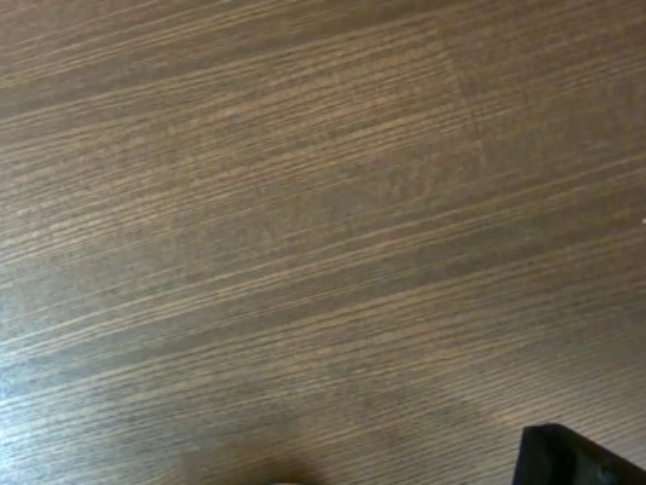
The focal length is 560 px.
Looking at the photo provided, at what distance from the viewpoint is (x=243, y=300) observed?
247mm

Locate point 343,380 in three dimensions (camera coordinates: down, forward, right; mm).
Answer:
(60, 245, 8)

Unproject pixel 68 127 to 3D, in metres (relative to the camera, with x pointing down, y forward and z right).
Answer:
(-0.054, 0.251, -0.119)

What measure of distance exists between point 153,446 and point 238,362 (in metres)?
0.052

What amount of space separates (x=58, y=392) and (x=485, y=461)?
7.41 inches

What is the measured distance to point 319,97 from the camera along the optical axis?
0.842ft

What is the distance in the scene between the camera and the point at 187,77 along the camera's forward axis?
0.255 m

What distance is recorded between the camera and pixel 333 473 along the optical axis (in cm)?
24.1

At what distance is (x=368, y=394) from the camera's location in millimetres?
245

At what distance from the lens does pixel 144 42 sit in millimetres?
256

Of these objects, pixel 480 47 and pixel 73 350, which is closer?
pixel 73 350

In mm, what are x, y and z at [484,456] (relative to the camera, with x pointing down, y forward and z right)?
(90, 245, 67)

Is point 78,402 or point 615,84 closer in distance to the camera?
point 78,402

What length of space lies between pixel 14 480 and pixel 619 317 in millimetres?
273

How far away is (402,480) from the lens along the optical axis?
24.2cm

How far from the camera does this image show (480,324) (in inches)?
9.84

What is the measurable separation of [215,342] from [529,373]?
0.135 m

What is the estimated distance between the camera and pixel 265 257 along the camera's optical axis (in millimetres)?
249

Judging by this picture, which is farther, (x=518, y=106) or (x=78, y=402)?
(x=518, y=106)

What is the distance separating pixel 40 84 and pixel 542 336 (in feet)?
0.834

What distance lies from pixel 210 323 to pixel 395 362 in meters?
0.082
